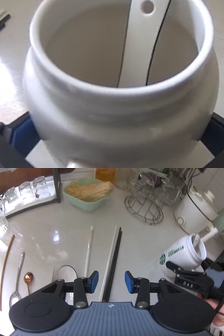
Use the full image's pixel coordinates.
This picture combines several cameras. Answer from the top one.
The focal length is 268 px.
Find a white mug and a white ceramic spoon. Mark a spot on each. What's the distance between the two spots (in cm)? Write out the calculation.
White mug: pixel (120, 75), depth ≈ 11.2 cm
White ceramic spoon: pixel (148, 24), depth ≈ 10.5 cm
Difference across the image ≈ 2.3 cm
Depth difference = 11.2 - 10.5 = 0.7 cm
Distance = sqrt(difference across the image^2 + depth difference^2) = sqrt(2.3^2 + 0.7^2) = 2.4 cm
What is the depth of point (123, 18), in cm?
11.9
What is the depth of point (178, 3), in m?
0.106
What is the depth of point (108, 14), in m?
0.117
